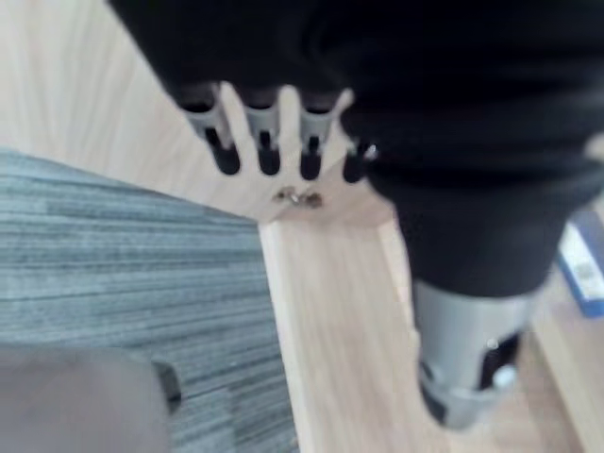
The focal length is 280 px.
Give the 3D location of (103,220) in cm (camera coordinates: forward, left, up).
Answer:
(47.6, 34.1, 2.1)

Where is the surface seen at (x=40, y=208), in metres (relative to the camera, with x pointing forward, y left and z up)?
(0.432, 0.407, 0.037)

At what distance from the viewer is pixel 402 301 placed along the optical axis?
0.744 m

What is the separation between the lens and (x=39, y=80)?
0.298 m

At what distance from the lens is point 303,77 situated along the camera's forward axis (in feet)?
0.197

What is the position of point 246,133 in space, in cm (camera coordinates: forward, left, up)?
(38.5, 8.4, 13.4)

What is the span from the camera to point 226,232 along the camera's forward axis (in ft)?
1.975

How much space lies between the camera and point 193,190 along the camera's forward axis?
19.46 inches

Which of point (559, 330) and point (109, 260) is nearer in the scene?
point (559, 330)

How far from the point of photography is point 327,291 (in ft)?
2.019

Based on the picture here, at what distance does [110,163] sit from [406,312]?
2.296 feet

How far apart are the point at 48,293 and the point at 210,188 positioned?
10.68 inches

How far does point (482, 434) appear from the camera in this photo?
56.0 centimetres

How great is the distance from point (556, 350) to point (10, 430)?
1.144 feet

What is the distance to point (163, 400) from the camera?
0.081 meters

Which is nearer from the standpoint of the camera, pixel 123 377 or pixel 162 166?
pixel 123 377

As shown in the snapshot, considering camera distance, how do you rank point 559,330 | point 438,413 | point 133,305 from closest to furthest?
point 438,413, point 559,330, point 133,305

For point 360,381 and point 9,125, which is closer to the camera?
point 9,125

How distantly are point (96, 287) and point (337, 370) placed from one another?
1.433 feet

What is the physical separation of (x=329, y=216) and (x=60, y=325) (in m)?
0.494

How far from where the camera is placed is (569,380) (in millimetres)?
243

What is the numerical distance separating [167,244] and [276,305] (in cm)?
23.9

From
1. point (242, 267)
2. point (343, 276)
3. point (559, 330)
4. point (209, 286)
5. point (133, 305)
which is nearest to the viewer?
point (559, 330)
